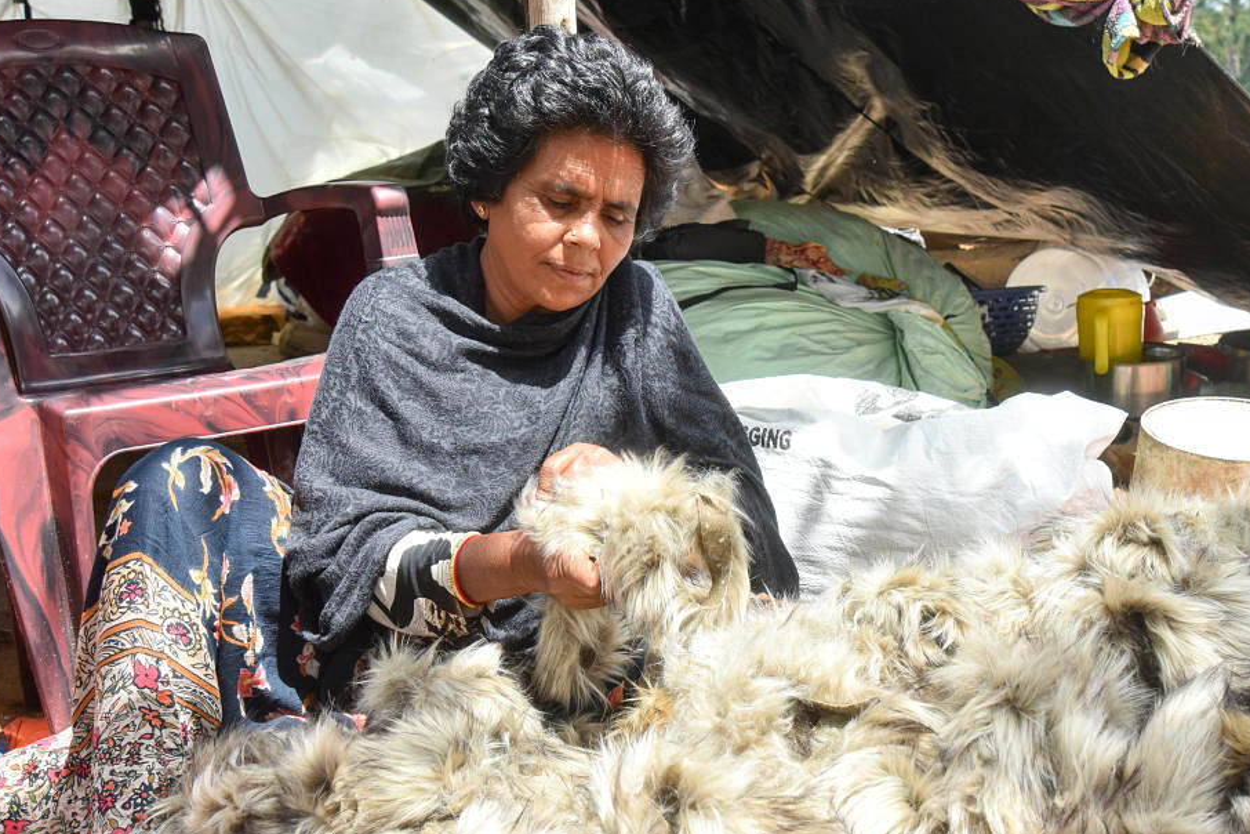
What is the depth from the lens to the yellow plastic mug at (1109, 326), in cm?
442.6
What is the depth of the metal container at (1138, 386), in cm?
428.9
